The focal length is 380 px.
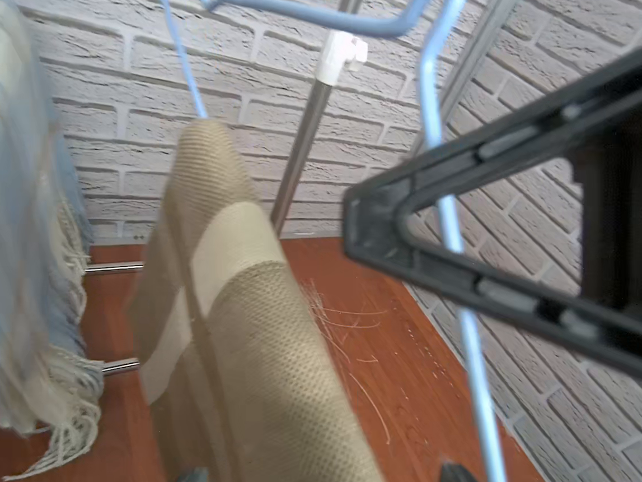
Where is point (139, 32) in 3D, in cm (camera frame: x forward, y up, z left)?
(49.6, 24.4, 22.9)

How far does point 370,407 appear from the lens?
1.875 feet

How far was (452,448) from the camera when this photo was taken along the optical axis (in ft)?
1.873

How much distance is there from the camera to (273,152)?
701 millimetres

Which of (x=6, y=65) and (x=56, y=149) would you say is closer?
(x=6, y=65)

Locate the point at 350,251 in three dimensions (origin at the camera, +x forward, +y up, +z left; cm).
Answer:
(8.5, -0.3, -0.7)

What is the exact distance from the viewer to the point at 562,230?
2.030ft

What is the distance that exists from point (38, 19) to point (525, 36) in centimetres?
71.4

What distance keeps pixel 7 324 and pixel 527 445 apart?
785 millimetres

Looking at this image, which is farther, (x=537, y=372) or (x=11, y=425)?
(x=537, y=372)

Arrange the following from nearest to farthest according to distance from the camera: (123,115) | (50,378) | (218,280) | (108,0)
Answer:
(218,280)
(50,378)
(108,0)
(123,115)

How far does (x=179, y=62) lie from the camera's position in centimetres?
53.8

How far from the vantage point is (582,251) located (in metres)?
0.083

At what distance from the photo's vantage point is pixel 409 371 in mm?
655

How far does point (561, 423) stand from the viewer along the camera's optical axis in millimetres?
623

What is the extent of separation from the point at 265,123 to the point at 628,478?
779 millimetres

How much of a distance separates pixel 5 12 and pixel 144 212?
33.7 cm

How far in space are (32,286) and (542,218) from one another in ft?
2.344

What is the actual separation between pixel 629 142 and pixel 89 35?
0.569 meters

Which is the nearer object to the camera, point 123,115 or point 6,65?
point 6,65

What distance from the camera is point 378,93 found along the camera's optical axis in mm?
719

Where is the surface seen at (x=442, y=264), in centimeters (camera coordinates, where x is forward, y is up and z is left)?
(8.3, -0.5, -2.7)

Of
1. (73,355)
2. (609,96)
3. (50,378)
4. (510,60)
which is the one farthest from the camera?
(510,60)
